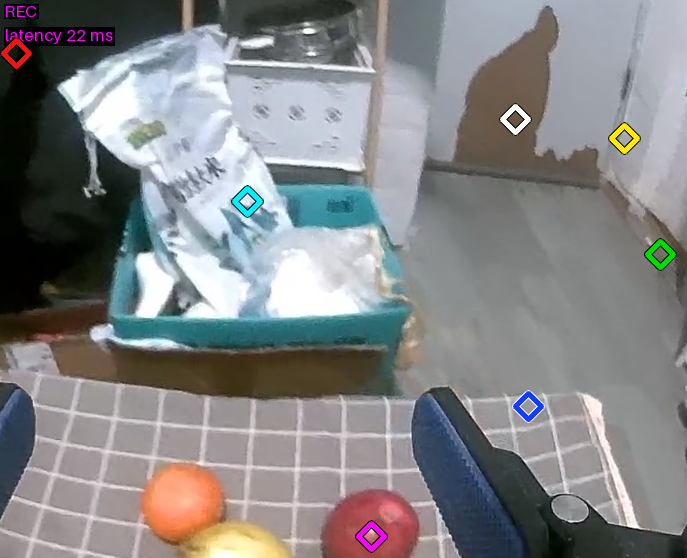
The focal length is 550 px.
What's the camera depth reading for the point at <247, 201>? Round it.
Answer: Roughly 29 in.
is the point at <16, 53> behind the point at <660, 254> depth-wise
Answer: No.
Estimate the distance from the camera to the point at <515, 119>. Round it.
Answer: Roughly 67 in.
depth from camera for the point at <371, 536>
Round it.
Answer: Roughly 14 in.
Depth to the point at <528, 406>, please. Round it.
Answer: Roughly 20 in.
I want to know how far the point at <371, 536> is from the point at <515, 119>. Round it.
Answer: Roughly 63 in.
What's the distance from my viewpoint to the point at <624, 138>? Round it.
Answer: Roughly 67 in.
